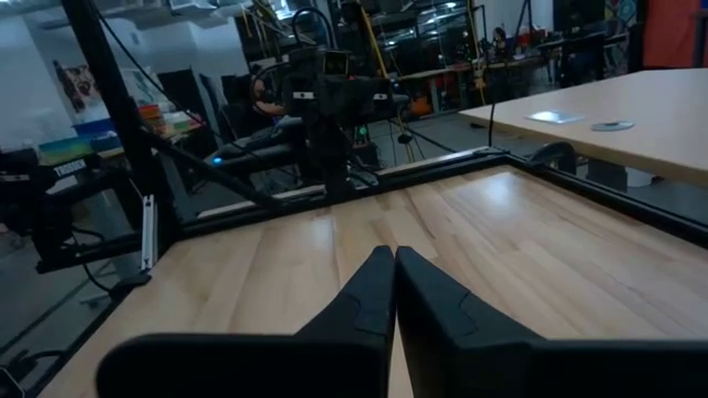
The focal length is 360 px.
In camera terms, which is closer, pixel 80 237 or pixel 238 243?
pixel 238 243

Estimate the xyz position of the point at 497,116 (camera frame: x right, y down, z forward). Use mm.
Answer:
(418, -251, 1070)

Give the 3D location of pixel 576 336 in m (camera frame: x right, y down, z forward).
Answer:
(0.188, 0.116, 0.305)

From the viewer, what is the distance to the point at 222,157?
1.221 meters

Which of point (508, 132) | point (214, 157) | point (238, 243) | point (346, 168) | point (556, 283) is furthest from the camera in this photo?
point (214, 157)

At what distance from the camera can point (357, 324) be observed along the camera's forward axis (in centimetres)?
6.2

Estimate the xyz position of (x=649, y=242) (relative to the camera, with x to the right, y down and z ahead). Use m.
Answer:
(0.333, 0.048, 0.405)

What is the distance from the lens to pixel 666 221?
1.373 ft

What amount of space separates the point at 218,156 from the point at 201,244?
0.620m

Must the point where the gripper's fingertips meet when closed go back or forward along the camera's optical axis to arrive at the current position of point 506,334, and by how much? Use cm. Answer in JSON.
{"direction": "back", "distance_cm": 5.0}

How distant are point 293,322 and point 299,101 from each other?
32.2 cm

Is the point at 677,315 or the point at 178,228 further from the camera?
the point at 178,228

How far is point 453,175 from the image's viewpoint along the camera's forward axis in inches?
30.05

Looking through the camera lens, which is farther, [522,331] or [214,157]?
[214,157]

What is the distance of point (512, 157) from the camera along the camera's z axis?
740 millimetres

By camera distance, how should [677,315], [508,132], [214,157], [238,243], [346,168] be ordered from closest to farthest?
1. [677,315]
2. [238,243]
3. [346,168]
4. [508,132]
5. [214,157]

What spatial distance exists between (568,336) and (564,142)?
0.547 m

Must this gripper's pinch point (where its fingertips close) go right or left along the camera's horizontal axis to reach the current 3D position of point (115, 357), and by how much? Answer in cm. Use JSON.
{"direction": "left", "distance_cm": 3.4}

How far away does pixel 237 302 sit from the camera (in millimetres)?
474

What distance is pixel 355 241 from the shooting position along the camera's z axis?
1.870 ft

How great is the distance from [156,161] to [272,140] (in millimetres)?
559

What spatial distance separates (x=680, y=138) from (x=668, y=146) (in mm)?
44

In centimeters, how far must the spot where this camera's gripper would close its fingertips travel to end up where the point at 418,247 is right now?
40.9

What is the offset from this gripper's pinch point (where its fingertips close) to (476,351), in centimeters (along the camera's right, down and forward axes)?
(0.7, 0.4, -5.5)

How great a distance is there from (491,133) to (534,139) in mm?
213

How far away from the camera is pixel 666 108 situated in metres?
0.769

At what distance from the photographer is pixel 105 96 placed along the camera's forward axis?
63.9cm
